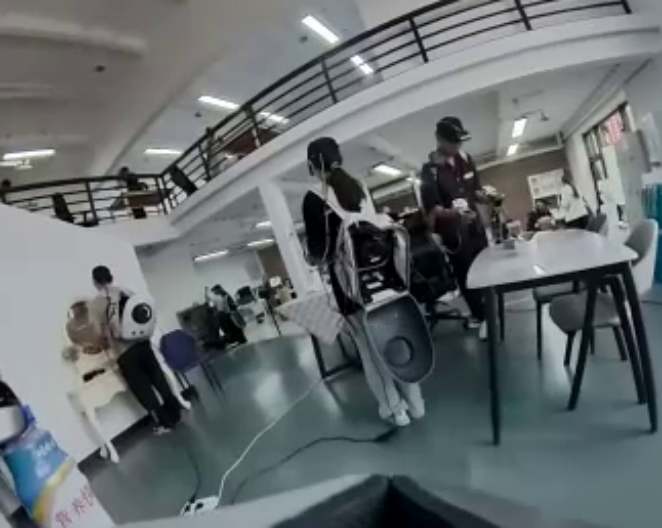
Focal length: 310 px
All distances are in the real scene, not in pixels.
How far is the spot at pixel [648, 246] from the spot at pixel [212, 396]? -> around 3.91m
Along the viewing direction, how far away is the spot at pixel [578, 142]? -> around 4.82m
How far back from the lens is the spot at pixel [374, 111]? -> around 3.76m
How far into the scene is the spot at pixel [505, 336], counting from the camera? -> around 2.11m
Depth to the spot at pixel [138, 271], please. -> around 3.73m
